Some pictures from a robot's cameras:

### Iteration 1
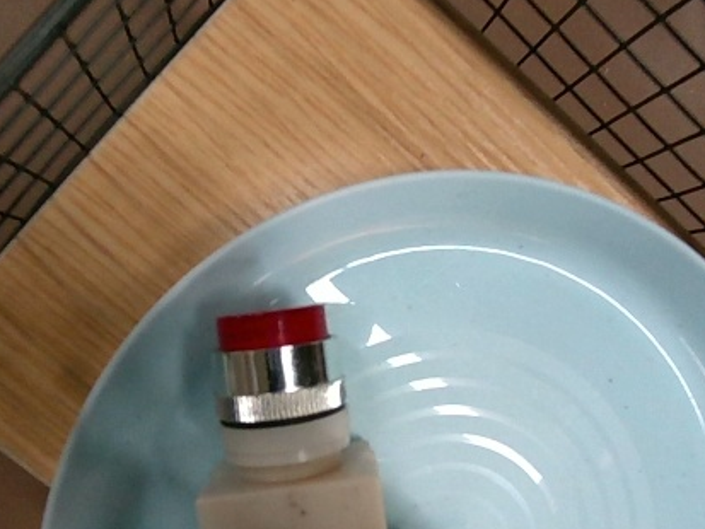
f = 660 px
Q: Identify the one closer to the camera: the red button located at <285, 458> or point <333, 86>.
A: red button located at <285, 458>

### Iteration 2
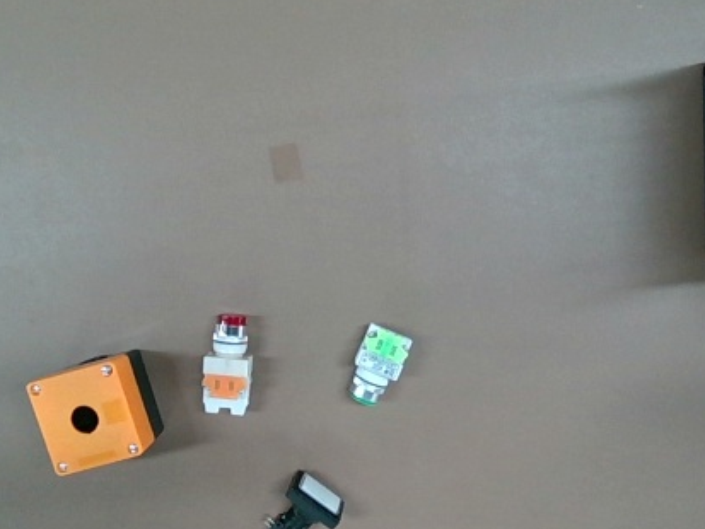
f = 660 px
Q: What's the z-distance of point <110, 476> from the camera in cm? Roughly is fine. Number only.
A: 56
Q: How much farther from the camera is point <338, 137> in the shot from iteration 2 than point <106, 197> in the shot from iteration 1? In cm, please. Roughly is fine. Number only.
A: 40
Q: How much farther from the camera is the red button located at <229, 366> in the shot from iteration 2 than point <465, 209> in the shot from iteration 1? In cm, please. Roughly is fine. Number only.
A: 38
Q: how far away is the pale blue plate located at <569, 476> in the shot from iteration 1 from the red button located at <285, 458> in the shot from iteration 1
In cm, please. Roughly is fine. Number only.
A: 8
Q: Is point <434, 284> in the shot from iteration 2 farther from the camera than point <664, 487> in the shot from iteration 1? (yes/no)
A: Yes
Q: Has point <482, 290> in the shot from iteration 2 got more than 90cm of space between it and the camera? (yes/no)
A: No
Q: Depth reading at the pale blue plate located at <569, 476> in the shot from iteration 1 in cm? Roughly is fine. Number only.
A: 16
